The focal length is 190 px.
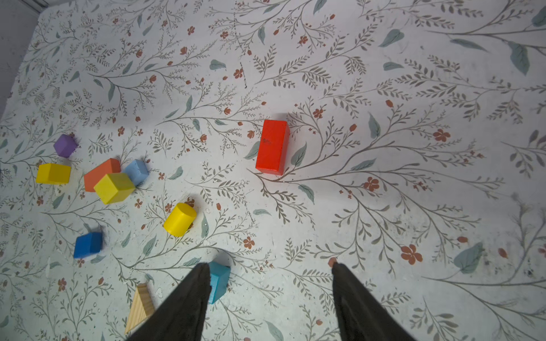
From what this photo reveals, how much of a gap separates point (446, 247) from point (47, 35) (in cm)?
88.3

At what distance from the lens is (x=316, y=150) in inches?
9.66

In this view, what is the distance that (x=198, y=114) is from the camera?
12.06 inches

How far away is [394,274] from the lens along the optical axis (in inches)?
7.83

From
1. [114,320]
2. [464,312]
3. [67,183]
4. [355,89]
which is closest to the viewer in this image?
[464,312]

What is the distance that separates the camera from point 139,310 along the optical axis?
249mm

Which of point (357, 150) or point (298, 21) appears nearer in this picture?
point (357, 150)

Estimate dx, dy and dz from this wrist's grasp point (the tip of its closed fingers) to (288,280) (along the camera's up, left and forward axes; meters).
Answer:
(-0.076, -0.021, 0.129)

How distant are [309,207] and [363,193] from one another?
0.212 ft

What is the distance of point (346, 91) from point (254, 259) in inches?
9.24

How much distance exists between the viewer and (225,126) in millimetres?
288

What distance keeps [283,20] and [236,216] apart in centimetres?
29.1

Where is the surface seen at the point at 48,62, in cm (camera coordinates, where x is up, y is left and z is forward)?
(23.0, 53.0, 45.2)

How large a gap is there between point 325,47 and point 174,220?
303 millimetres

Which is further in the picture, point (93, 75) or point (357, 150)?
point (93, 75)

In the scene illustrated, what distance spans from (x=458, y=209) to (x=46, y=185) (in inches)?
25.55

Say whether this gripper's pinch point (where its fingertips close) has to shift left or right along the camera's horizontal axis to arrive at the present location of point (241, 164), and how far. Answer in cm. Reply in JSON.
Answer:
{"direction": "left", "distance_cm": 4.0}

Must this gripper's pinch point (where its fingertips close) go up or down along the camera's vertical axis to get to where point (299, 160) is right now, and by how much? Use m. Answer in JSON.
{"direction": "up", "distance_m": 0.057}

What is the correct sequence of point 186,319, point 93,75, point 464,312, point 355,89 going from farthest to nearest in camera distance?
point 93,75, point 355,89, point 464,312, point 186,319

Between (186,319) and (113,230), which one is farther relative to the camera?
(113,230)

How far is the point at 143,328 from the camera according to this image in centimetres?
5.8

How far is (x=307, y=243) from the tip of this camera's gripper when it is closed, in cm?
14.4

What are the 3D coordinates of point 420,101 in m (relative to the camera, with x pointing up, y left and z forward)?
(0.072, -0.177, 0.226)

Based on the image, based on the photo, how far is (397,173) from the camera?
217 mm

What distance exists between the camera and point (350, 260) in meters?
0.211

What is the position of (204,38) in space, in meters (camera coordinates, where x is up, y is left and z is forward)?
(0.211, 0.118, 0.337)

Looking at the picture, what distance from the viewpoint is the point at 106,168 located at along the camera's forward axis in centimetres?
31.5
